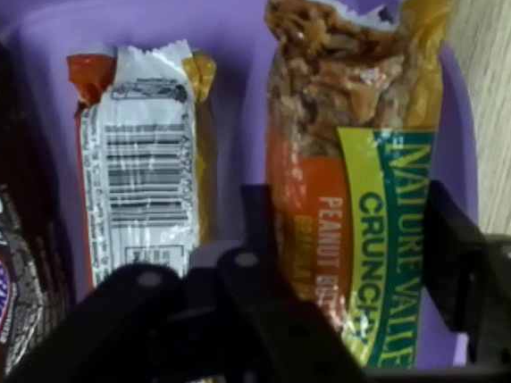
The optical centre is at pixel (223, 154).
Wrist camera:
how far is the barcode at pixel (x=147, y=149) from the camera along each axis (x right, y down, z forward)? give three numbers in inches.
(-0.9, -0.1, 7.5)
